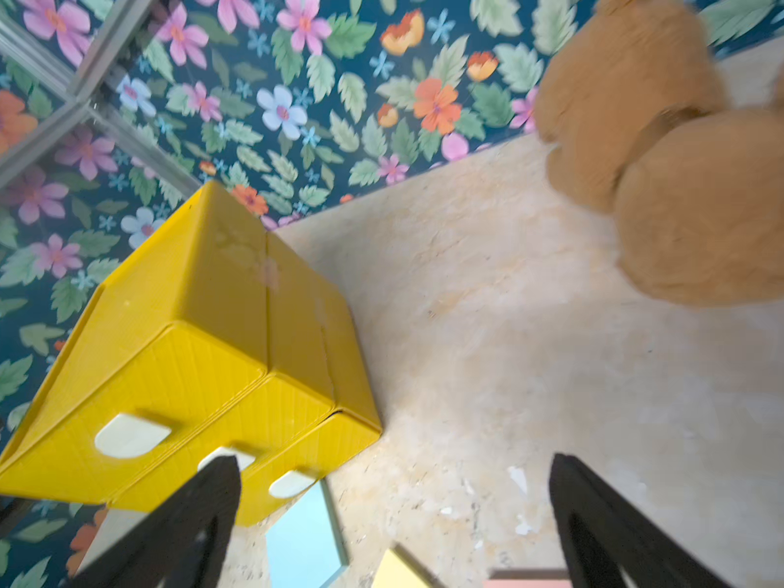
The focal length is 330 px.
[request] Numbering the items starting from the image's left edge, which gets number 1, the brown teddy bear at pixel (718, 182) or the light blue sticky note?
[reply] The light blue sticky note
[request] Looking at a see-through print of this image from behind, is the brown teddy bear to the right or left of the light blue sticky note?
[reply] Left
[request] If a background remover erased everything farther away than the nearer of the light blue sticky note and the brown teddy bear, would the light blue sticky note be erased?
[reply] Yes
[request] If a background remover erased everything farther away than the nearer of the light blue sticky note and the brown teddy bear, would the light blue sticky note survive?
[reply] No
